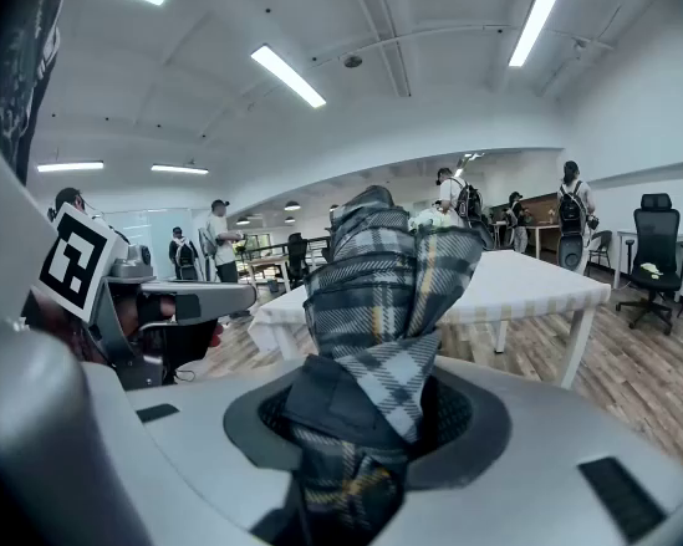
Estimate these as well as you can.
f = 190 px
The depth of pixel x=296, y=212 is 568 cm.
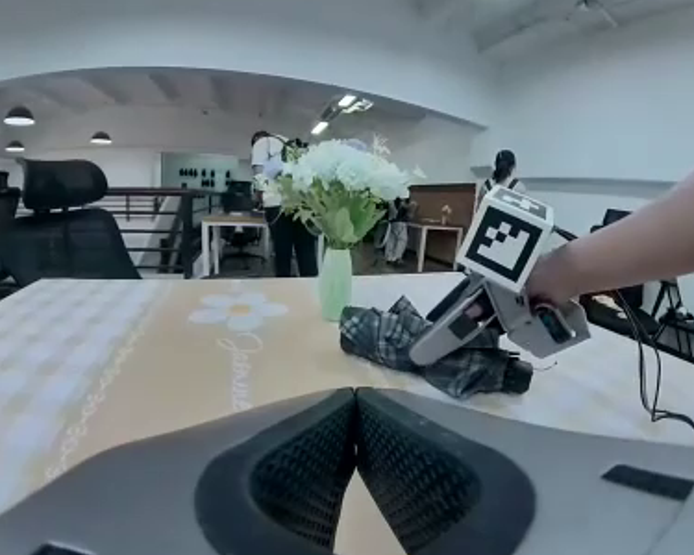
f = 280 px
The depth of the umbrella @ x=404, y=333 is 33 cm.
